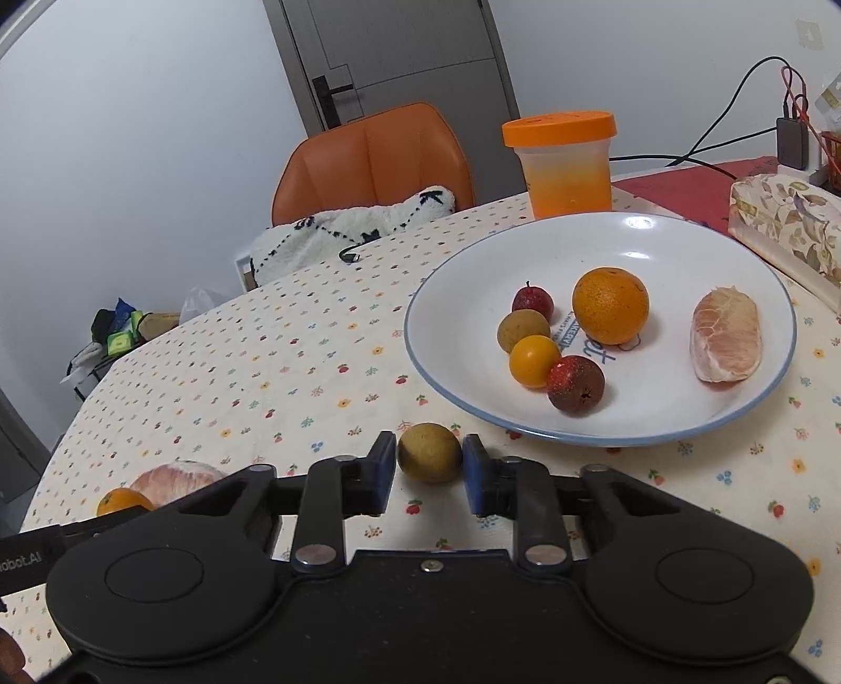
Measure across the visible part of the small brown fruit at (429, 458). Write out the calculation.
Real size ≈ 2.4 cm
Edge pixels: (429, 422), (429, 484)
Size in the image = 484 − 422 = 62 px
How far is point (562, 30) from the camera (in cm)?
88.1
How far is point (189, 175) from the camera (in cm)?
127.3
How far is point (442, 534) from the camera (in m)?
0.14
